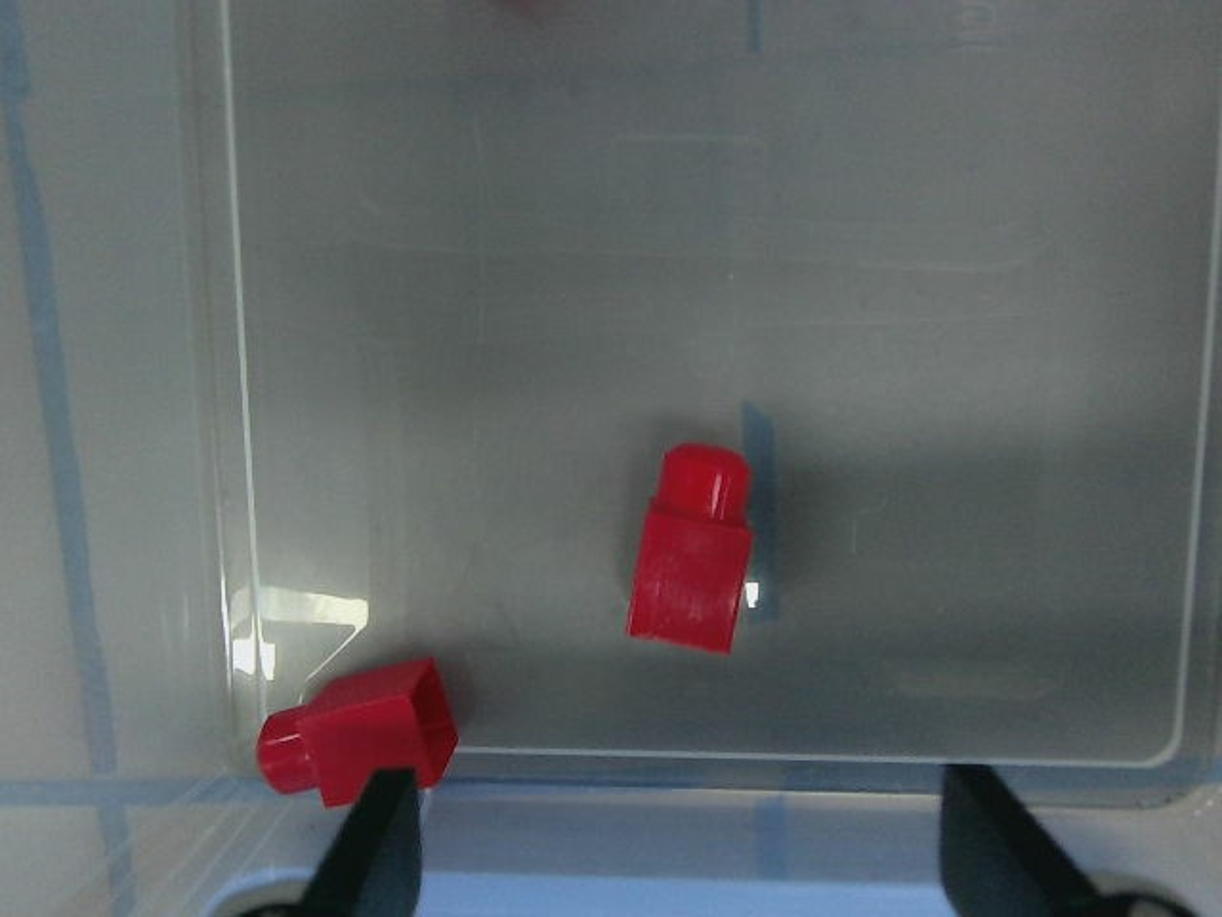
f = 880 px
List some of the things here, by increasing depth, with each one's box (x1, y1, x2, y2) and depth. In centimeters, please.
red plastic block: [628, 443, 752, 653]; 25.2 cm
red plastic block: [258, 659, 458, 806]; 26.6 cm
clear plastic bin: [0, 0, 1222, 915]; 28.8 cm

